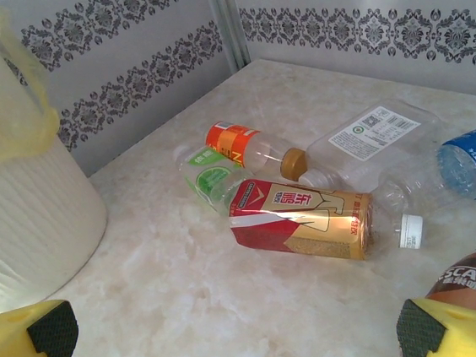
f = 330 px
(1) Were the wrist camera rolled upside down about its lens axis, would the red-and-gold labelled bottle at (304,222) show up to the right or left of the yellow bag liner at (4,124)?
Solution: left
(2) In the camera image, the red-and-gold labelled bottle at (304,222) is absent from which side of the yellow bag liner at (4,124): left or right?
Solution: left
